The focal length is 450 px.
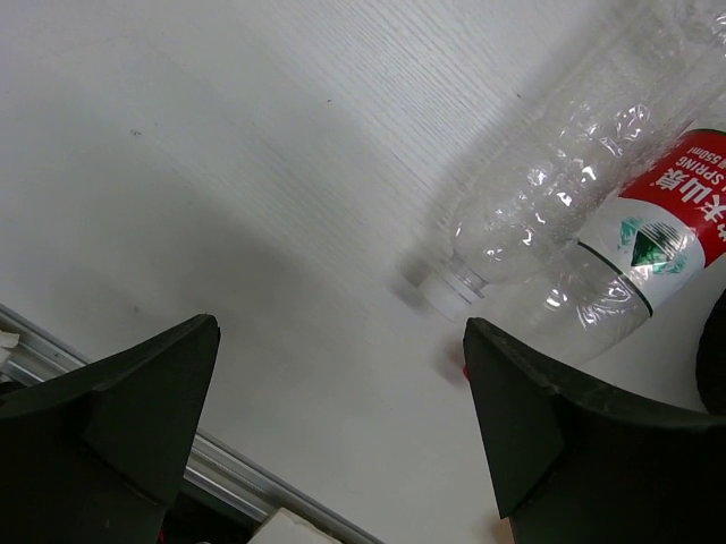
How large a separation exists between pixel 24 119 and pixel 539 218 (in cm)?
29.8

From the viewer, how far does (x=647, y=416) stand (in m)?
0.068

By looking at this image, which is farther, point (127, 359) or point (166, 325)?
point (166, 325)

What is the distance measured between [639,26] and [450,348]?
8.63 inches

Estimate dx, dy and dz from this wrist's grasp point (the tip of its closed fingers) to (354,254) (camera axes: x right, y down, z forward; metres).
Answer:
(0.005, -0.030, 0.124)

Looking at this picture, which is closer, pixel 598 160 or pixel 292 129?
pixel 292 129

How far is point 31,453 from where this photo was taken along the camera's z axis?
2.59 inches

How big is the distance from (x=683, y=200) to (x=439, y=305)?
0.437ft

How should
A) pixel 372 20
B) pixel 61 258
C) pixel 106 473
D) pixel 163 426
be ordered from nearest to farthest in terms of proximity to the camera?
pixel 106 473 < pixel 163 426 < pixel 372 20 < pixel 61 258

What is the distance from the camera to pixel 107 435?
85 mm

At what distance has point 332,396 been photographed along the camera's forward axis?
302 mm

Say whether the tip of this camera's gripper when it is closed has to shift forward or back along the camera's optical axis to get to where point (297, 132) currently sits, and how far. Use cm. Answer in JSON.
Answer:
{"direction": "forward", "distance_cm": 10.0}

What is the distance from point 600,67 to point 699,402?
0.857 ft

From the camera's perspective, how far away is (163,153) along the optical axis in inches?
9.67

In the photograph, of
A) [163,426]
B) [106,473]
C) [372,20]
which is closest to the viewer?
[106,473]

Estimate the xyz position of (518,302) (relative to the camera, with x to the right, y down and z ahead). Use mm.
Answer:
(109, 17, 295)

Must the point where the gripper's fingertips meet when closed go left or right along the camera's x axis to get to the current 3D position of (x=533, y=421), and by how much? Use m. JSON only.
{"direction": "right", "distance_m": 0.043}

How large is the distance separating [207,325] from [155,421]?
0.040 metres

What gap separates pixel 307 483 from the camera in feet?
1.057

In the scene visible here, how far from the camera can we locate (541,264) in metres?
0.289

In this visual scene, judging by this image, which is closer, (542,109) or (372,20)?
(372,20)

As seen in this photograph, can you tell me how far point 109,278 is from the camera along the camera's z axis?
0.864ft

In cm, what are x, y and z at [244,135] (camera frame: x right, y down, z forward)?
(-6.1, -7.8, 24.7)

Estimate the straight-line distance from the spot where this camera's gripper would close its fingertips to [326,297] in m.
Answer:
0.131

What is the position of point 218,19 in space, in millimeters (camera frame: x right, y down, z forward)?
(-71, -133, 229)

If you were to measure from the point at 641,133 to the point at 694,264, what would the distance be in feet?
0.304

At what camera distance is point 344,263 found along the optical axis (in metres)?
0.275
